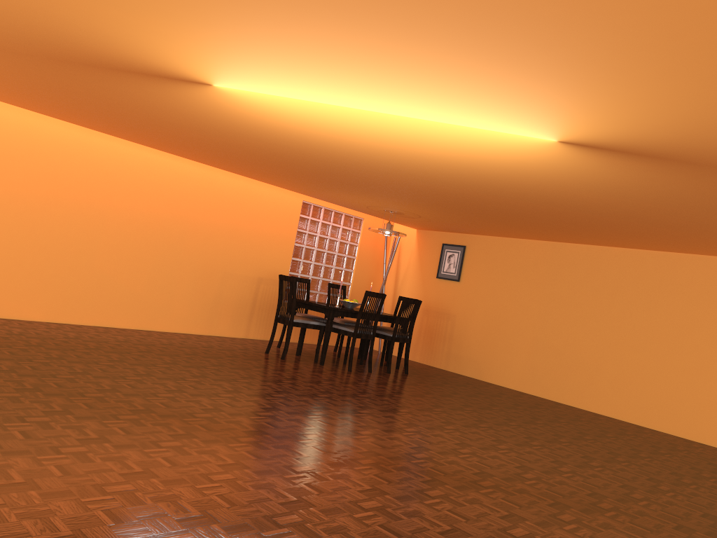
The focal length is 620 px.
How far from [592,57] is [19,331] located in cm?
456

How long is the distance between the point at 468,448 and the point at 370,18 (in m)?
2.60

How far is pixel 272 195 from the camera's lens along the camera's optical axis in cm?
714

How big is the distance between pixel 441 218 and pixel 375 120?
353cm

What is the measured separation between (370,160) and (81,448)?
8.73 ft

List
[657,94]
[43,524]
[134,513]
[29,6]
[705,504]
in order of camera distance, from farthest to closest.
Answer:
[705,504]
[29,6]
[657,94]
[134,513]
[43,524]

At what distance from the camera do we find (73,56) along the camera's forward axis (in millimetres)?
3149

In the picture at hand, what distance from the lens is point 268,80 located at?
293 cm

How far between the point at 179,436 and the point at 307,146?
7.17ft

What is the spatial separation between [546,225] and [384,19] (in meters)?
4.21

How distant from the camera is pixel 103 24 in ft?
8.52

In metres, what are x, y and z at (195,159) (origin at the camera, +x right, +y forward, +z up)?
(-1.53, 5.82, 1.03)

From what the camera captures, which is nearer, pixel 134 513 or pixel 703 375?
pixel 134 513

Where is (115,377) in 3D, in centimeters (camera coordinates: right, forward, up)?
(-151, 386, -67)

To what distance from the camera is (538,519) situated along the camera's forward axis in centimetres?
265

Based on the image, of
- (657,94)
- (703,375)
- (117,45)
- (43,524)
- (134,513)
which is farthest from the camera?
(703,375)

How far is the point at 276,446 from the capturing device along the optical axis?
3007 mm

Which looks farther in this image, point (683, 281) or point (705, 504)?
point (683, 281)

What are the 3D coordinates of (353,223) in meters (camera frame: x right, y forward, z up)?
(-0.06, 8.12, 0.59)

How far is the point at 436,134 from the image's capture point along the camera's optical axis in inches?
132

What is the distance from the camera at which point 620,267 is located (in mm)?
6377

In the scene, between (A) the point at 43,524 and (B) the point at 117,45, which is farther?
(B) the point at 117,45

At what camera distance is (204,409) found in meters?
3.47
